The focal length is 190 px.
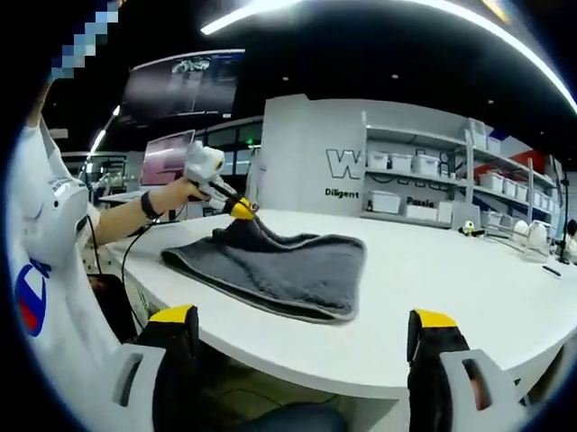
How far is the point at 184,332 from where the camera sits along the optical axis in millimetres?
71

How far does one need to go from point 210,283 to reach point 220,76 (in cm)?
77.0

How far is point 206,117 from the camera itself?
23.13 inches

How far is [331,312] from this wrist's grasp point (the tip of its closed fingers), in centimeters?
9.6

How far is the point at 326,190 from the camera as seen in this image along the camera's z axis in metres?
2.932

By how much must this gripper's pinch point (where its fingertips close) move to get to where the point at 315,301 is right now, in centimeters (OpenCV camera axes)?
(1.0, 4.0, 9.5)

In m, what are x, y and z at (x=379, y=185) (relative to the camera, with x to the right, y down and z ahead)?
(1.218, -0.576, 2.668)

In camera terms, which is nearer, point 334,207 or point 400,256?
point 400,256

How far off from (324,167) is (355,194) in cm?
64.8

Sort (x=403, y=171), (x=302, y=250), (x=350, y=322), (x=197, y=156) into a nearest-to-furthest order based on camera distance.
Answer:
(x=350, y=322) < (x=197, y=156) < (x=302, y=250) < (x=403, y=171)

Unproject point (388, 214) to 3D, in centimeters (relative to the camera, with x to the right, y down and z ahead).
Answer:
(113.6, -11.8, 223.4)

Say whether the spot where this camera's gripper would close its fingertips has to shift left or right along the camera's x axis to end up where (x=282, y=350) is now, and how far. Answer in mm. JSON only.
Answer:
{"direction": "left", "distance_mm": 26}

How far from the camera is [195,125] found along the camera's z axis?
617 millimetres

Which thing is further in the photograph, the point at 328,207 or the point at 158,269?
the point at 328,207

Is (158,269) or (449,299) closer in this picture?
(449,299)

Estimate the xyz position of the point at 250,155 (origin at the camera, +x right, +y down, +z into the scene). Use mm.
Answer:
(-1029, -1470, 3805)

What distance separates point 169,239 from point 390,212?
8.094 ft

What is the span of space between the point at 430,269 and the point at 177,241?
66.1 cm

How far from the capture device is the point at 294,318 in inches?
8.25

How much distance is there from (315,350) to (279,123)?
3.282 m

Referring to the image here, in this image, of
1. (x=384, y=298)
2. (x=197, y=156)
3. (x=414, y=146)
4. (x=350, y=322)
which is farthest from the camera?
(x=414, y=146)

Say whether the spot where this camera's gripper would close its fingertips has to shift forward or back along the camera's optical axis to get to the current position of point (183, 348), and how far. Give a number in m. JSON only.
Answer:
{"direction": "back", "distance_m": 0.064}

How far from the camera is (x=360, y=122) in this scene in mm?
2643

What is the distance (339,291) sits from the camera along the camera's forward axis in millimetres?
262

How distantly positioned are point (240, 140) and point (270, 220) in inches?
143.80

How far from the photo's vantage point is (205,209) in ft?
7.520

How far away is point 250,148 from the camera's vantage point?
12.416 ft
